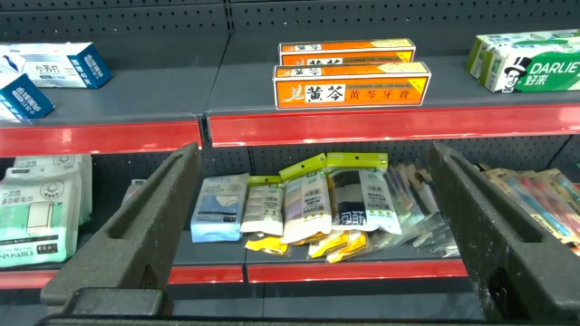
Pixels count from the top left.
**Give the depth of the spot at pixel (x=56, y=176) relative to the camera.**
About 74.1cm from the camera.

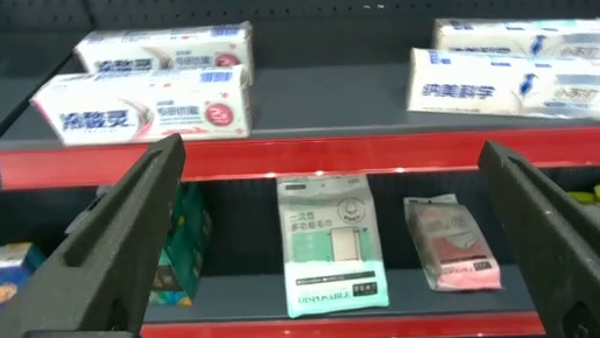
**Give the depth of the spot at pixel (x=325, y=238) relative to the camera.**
About 67.0cm from the camera.

